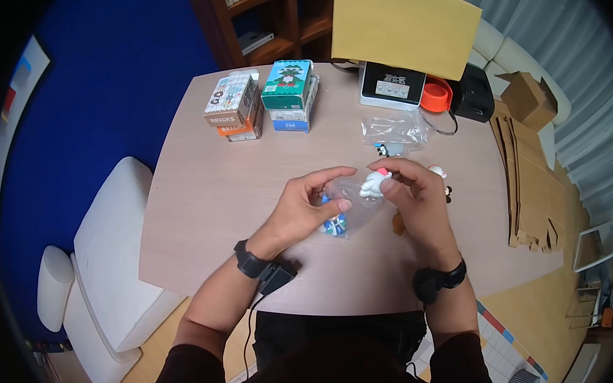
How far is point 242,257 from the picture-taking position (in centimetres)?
30.8

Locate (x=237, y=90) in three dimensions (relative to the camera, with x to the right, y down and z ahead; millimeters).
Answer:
(-141, -202, 384)

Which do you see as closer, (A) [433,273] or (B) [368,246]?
(A) [433,273]

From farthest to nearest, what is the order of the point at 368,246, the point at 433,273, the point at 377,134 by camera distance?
the point at 377,134
the point at 368,246
the point at 433,273

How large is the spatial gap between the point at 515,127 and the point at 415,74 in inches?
14.48

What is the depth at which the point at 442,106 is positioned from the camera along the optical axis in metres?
0.430

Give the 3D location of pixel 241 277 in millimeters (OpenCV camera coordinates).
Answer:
(-101, 131, 300)

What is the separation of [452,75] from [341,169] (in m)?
0.342

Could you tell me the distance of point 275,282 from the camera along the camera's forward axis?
317mm

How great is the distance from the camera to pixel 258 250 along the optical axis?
304mm

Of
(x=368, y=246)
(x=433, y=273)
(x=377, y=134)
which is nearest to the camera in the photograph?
(x=433, y=273)

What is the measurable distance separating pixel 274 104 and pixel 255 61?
2.730 ft

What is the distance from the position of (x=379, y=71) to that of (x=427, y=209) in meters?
0.350

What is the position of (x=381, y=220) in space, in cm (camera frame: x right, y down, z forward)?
(14.8, 5.8, 40.9)

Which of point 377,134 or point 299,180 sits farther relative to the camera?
point 377,134

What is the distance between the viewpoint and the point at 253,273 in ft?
1.030

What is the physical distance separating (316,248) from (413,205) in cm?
21.9

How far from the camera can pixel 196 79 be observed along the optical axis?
1.894 ft

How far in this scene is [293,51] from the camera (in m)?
1.039

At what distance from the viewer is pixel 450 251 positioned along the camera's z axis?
0.761ft

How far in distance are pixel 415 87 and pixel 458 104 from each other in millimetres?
146

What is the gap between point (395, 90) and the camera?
1.448 feet
